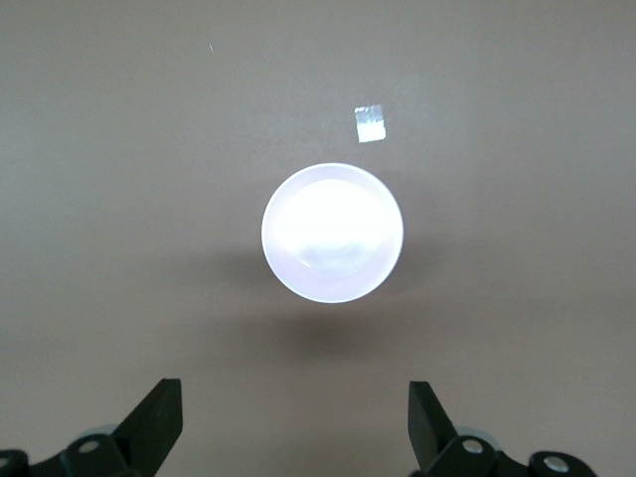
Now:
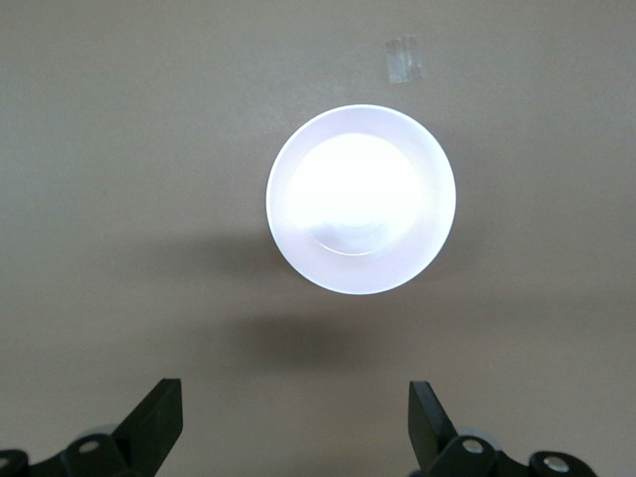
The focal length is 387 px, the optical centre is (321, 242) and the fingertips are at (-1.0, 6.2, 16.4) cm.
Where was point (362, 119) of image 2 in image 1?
[334, 172]
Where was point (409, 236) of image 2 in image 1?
[374, 257]
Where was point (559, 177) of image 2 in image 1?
[495, 213]
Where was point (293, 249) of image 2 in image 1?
[283, 269]
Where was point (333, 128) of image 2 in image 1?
[313, 178]
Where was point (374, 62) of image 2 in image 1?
[347, 126]
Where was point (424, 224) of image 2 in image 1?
[384, 249]
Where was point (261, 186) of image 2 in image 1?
[261, 219]
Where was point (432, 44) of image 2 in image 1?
[391, 112]
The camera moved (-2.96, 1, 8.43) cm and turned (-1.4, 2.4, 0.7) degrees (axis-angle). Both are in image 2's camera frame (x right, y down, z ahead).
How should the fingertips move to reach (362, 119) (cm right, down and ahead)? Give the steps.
Same point in image 1: (334, 172)
Lens distortion: small
Without the rotation = (334, 172) rotated by (1.4, -2.4, -0.7) degrees = (317, 162)
Parallax in x = 317 − 362 = -45 px
Pixels from centre = 317 − 321 = -4 px
Depth = (focal length × move right − pixels from centre × move ahead) / parallax = (387 × (-2.96) − (-4) × 8.43) / (-45) = (-1145.52 − (-33.72)) / (-45) = -1111.8 / (-45) = 24.7 cm
Right of the camera = (x − centre x) × depth / focal length = (362 − 321) × 24.7 / 387 = 2.6 cm
Down from the camera = (y − centre y) × depth / focal length = (119 − 242) × 24.7 / 387 = -7.9 cm
Offset = (right, down, depth) − fingertips = (2.6, -7.9, 24.7) − (-1.0, 6.2, 16.4) = (3.6, -14.1, 8.3) cm
Between the fingers? no
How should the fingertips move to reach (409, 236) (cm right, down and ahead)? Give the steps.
Same point in image 1: (374, 257)
Lens distortion: small
Without the rotation = (374, 257) rotated by (1.4, -2.4, -0.7) degrees = (358, 247)
Parallax in x = 358 − 409 = -51 px
Pixels from centre = 358 − 321 = 37 px
Depth = (focal length × move right − pixels from centre × move ahead) / parallax = (387 × (-2.96) − 37 × 8.43) / (-51) = (-1145.52 − 311.91) / (-51) = -1457.43 / (-51) = 28.6 cm
Right of the camera = (x − centre x) × depth / focal length = (409 − 321) × 28.6 / 387 = 6.5 cm
Down from the camera = (y − centre y) × depth / focal length = (236 − 242) × 28.6 / 387 = -0.4 cm
Offset = (right, down, depth) − fingertips = (6.5, -0.4, 28.6) − (-1.0, 6.2, 16.4) = (7.5, -6.6, 12.2) cm
Between the fingers? no
